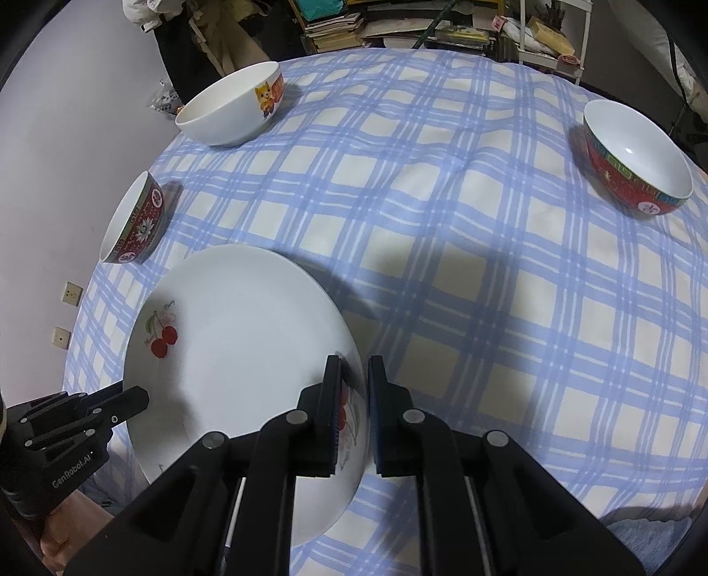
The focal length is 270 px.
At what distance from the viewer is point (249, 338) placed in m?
0.157

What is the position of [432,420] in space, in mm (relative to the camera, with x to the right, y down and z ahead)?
(24, 39, 76)

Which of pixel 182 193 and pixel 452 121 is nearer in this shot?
pixel 452 121

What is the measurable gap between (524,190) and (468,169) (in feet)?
0.140

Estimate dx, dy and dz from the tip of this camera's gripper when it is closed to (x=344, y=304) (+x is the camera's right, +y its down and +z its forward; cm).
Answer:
(-0.7, -3.0, 3.5)

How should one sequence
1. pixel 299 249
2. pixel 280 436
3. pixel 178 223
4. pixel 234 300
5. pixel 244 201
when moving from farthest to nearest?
1. pixel 178 223
2. pixel 244 201
3. pixel 299 249
4. pixel 234 300
5. pixel 280 436

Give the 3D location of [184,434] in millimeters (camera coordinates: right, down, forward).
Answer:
(-123, 102, 152)

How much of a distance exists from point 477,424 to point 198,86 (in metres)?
1.188

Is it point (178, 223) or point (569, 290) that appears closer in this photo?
point (569, 290)

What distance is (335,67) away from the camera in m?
0.266

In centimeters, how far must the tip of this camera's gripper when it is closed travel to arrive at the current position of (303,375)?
3.1

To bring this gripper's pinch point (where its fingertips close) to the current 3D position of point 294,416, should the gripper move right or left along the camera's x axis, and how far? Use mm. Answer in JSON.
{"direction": "left", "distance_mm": 19}

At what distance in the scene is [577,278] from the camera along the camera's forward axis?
0.127 meters

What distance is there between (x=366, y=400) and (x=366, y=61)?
0.373 m

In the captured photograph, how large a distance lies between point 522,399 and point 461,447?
0.079 metres

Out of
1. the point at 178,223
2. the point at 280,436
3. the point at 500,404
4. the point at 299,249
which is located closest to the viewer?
the point at 280,436

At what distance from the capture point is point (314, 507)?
10.7 centimetres

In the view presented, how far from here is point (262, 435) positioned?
69 mm

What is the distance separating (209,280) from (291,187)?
0.311 ft

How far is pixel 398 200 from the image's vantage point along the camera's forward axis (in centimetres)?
17.3

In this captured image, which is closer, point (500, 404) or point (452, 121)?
point (500, 404)

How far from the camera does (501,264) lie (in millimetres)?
145

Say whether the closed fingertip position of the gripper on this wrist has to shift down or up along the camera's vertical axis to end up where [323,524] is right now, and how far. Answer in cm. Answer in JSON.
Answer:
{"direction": "down", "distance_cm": 7.5}

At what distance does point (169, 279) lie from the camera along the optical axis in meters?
0.161

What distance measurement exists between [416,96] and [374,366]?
9.69 inches

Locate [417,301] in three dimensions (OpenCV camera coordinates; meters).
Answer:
(0.036, 0.005, 0.152)

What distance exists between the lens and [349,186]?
0.614 feet
